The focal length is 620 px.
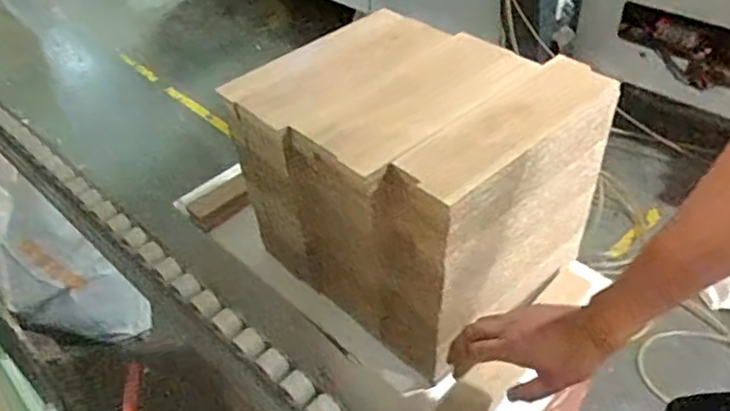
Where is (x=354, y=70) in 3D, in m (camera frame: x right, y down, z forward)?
(-0.014, -0.174, 0.809)

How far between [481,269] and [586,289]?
0.228 metres

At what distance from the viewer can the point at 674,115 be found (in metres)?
2.250

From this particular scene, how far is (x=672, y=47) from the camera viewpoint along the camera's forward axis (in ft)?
7.363

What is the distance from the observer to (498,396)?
76.4cm

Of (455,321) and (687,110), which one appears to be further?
(687,110)

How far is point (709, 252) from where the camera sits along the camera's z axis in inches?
21.52

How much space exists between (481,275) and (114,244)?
51.9 centimetres

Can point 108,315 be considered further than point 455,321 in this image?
Yes

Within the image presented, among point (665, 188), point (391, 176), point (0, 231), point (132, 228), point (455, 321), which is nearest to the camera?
point (391, 176)

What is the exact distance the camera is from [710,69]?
7.312 feet

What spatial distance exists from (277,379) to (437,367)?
216mm

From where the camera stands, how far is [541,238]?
816 mm

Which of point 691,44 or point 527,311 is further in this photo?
point 691,44

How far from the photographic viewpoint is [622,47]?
2.241m

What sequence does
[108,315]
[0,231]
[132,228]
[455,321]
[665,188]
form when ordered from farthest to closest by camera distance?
[665,188] > [108,315] > [0,231] > [132,228] > [455,321]

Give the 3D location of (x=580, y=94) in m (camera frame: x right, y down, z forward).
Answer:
(0.251, -0.129, 0.736)

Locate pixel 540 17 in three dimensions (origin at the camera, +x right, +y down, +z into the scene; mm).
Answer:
(625, -671, 2247)

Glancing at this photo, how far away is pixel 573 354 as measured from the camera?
0.650 metres

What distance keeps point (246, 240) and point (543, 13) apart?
64.08 inches

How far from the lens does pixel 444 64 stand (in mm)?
801

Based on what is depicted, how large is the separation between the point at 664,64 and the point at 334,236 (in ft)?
6.237

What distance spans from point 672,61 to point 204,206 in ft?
6.128
